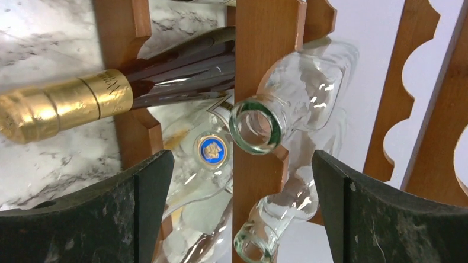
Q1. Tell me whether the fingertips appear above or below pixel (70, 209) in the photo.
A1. above

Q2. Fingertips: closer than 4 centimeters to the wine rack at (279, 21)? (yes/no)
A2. no

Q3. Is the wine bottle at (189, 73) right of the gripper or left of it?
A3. left

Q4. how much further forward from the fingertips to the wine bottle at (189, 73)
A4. approx. 8.8 centimeters

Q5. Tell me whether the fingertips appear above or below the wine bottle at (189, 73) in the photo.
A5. below

